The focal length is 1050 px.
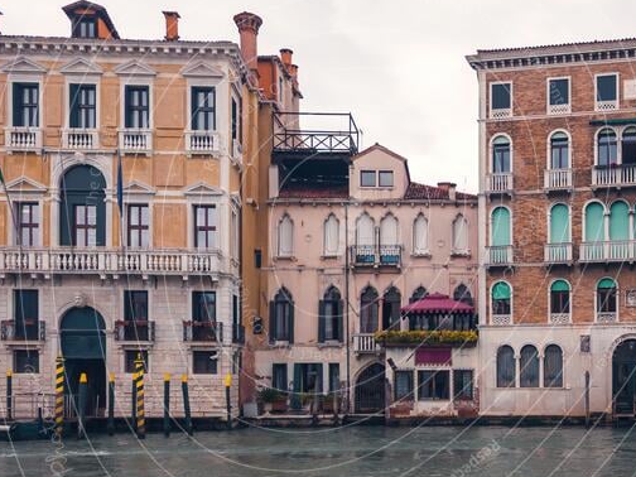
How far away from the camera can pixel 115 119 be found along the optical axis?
34.8 m

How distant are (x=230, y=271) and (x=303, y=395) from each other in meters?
5.58

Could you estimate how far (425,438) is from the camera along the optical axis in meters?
31.2

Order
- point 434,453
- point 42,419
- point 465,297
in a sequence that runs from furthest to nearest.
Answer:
point 465,297 > point 42,419 > point 434,453

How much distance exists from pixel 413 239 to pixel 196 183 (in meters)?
8.84

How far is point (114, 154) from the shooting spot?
3475 centimetres

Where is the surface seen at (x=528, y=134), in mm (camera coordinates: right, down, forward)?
(7325, -3629, 36349)

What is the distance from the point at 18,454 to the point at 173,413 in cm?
695

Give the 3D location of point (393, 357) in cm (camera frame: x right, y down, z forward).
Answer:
(259, 412, 3598)

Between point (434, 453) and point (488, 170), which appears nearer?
point (434, 453)

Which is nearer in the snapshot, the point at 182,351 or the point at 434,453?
the point at 434,453

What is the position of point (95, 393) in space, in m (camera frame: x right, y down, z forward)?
(-7.44, 5.17, 35.08)

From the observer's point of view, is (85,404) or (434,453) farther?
(85,404)

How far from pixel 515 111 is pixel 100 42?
14.2 metres

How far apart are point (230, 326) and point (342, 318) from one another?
5.51 meters

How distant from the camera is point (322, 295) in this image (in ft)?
129

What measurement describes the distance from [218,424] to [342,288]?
25.4 feet

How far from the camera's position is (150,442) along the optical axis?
100 ft

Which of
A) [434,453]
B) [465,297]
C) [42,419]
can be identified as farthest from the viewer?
[465,297]

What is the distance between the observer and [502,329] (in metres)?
36.0

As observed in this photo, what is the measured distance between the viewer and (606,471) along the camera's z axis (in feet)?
74.7

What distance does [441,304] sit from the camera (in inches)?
1430

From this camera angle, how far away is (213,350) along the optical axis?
34.5 metres
